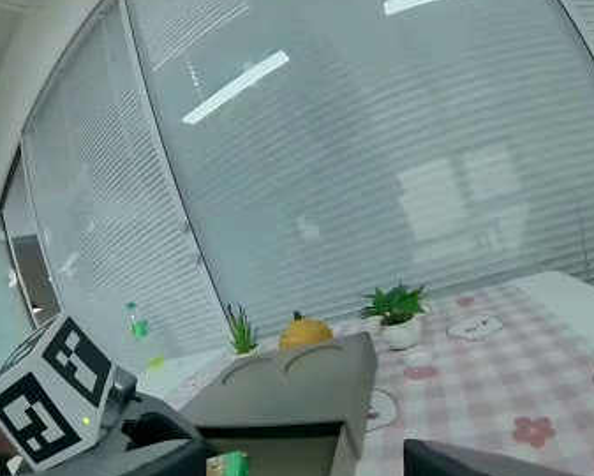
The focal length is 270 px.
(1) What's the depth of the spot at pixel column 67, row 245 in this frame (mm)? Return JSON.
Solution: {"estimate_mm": 1066}
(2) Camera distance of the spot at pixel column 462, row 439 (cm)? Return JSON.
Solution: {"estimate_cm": 14.8}
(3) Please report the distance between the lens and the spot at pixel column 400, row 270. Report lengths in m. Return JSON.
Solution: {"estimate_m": 0.556}
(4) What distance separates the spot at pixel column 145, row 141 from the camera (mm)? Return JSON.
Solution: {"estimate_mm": 811}
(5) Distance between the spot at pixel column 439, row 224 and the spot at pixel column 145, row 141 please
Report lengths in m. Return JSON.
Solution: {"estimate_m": 0.872}
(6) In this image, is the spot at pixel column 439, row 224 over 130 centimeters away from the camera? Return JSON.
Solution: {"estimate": false}
